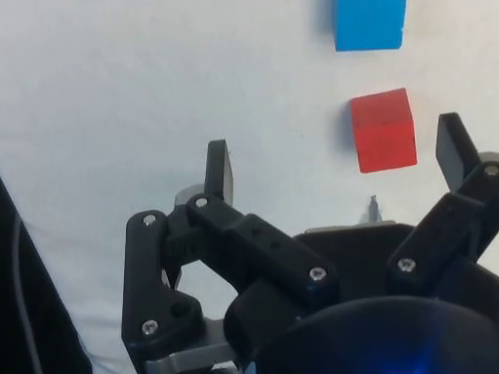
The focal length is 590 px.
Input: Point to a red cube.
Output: (383, 128)
